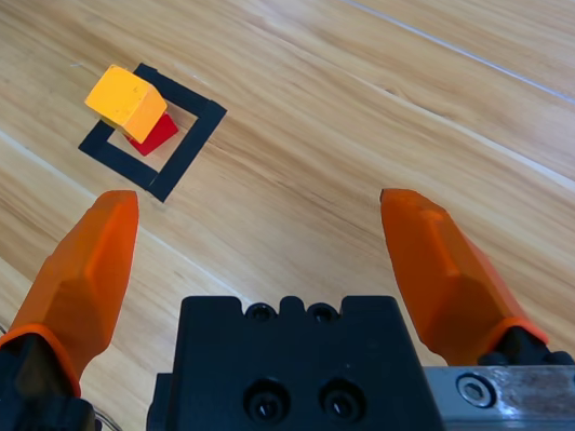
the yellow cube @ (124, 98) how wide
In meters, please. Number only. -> 0.053
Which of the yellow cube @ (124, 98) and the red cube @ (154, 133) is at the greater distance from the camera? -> red cube
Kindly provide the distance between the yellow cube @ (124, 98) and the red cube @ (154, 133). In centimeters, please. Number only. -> 5.4
